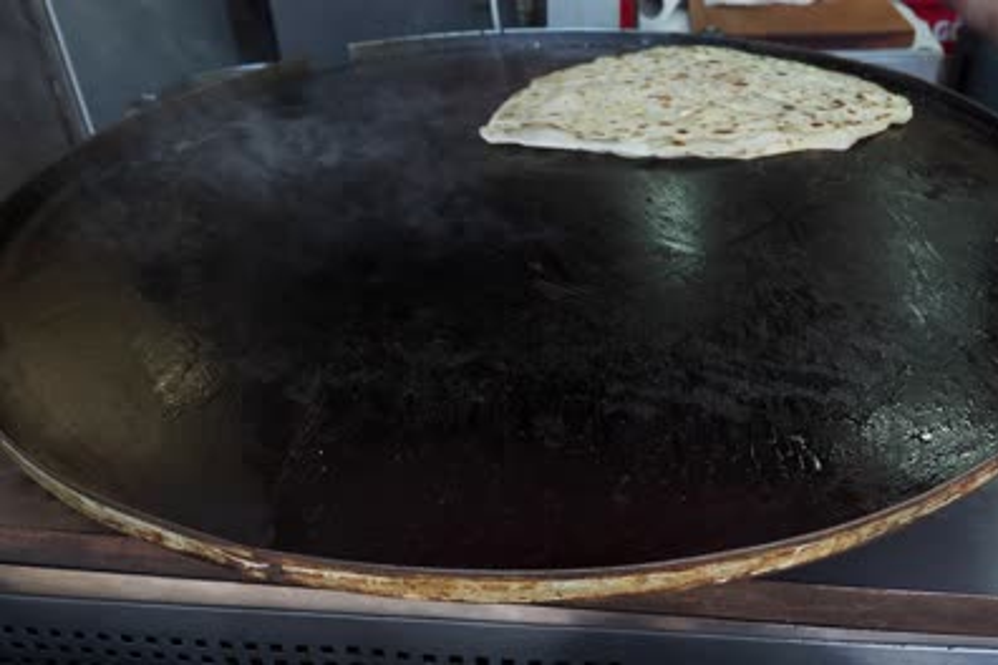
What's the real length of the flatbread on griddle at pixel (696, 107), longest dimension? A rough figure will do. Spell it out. Forty centimetres
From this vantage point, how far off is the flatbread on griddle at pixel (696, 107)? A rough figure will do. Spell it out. One hundred twenty-five centimetres
